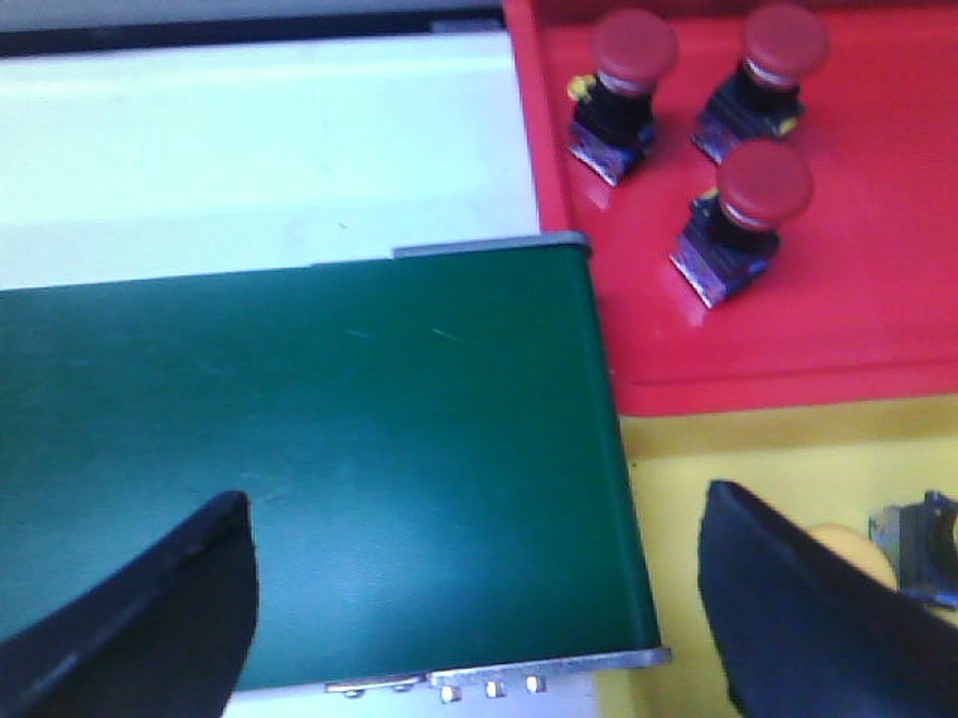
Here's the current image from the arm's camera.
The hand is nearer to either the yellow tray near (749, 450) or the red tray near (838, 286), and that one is the yellow tray.
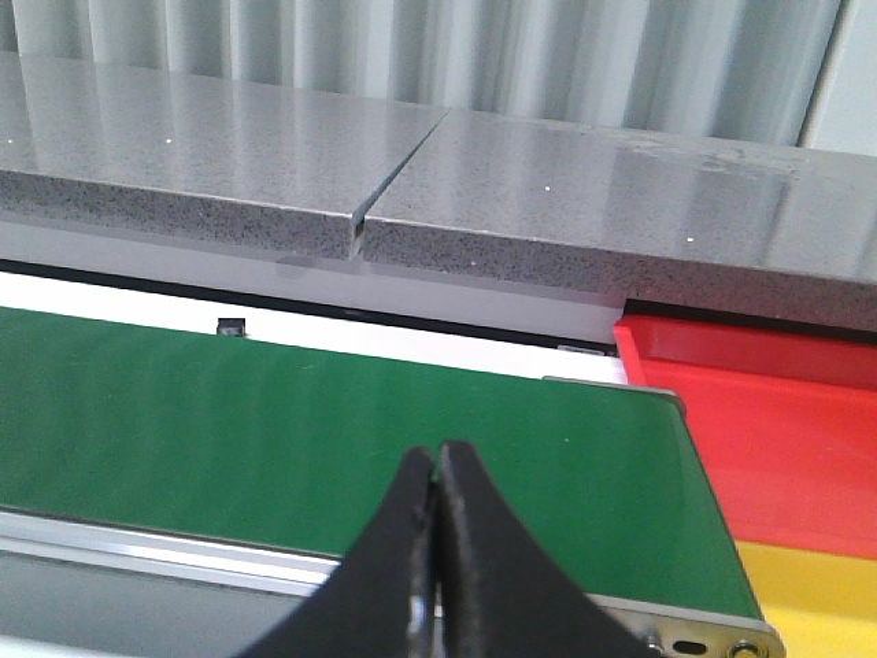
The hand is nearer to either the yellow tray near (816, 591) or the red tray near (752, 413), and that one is the yellow tray.
